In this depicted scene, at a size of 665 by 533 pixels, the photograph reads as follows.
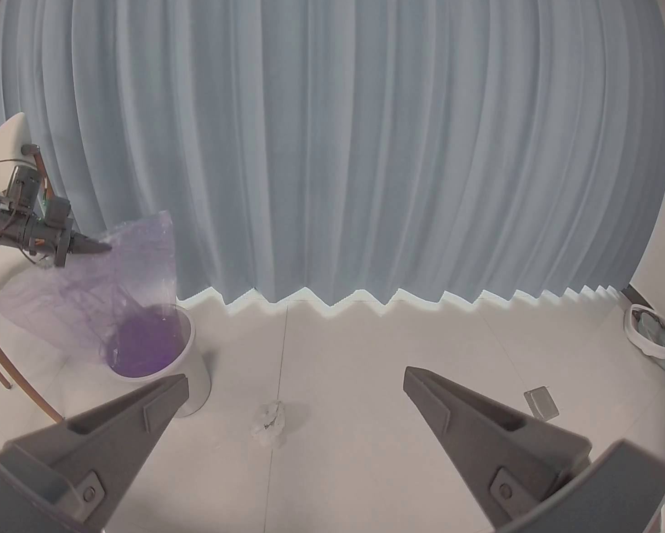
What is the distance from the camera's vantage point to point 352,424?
0.52 meters

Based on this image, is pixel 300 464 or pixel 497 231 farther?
pixel 497 231

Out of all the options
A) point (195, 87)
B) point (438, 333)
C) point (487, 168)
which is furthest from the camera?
point (438, 333)

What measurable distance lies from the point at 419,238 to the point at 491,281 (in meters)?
0.38

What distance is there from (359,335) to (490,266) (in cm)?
53.3

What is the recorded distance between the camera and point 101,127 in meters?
0.43

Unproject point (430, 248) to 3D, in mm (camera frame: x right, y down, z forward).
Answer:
(326, -56, 761)

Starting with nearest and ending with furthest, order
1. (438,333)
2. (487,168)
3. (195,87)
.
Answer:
1. (195,87)
2. (487,168)
3. (438,333)

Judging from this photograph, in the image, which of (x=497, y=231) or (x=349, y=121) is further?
(x=497, y=231)

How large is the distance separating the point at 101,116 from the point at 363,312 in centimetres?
108.4

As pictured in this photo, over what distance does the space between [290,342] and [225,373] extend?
0.22 metres

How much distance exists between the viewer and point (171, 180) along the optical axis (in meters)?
0.59

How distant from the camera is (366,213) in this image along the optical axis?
0.69 m

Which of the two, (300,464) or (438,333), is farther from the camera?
(438,333)

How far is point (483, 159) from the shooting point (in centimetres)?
57.4

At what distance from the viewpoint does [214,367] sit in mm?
610

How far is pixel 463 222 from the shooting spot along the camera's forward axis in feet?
2.25

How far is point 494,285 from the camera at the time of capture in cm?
84.6

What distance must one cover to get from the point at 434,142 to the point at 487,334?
63.7 centimetres

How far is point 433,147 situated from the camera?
563 millimetres

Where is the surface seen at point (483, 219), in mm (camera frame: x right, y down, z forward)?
(484, -143, 688)

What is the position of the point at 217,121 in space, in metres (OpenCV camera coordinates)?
(-0.297, -0.391, 0.517)

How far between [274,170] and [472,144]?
0.54 metres
